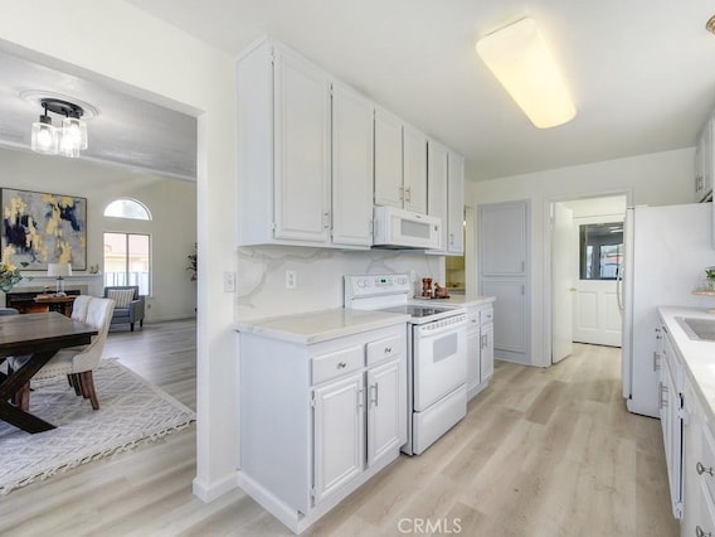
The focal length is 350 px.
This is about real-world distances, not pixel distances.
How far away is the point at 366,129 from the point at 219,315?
1.55m

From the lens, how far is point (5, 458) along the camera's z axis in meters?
2.26

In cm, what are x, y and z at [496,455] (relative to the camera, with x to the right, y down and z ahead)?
(90, 121, 222)

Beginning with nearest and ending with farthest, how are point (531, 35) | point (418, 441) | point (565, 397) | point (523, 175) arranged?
point (531, 35) → point (418, 441) → point (565, 397) → point (523, 175)

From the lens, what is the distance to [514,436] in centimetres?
246

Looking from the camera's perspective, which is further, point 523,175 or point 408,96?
point 523,175

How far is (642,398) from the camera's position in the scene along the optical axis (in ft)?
9.10

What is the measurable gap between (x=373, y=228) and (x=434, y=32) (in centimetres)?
119

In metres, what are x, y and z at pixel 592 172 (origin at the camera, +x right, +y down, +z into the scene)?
(2.63, -1.08, 3.82)

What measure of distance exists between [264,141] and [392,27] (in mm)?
855

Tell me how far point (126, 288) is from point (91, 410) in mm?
4576

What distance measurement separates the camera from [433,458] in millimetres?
2198

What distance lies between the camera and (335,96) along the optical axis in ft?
7.08

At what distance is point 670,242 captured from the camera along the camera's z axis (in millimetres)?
2707

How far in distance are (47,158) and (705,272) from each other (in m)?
9.18

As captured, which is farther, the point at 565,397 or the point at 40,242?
the point at 40,242

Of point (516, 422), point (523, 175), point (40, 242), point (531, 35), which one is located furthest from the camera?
point (40, 242)

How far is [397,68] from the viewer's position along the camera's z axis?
6.82 feet

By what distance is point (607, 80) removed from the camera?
7.02 ft

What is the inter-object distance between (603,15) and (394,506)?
258cm

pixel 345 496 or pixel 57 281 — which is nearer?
pixel 345 496

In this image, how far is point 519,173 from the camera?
4.26 metres

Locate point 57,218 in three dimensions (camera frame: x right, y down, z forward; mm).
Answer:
(-5384, -894, 6311)
